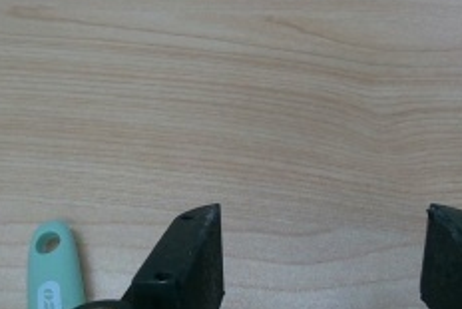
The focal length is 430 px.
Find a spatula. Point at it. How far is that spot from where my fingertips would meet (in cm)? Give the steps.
Where the fingertips would meet: at (322, 234), depth ≈ 11.2 cm
Spatula: at (50, 290), depth ≈ 13.2 cm
Forward = object depth − fingertip depth = 13.2 − 11.2 = 2.0 cm
Right of the fingertips ≈ -8.1 cm
Down from the fingertips ≈ 1.8 cm
Total distance = √(forward² + right² + down²) = √(2.0² + (-8.1)² + 1.8²) = 8.5 cm
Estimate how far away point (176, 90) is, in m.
0.172
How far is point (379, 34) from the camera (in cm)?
18.1
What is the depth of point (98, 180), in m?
0.156
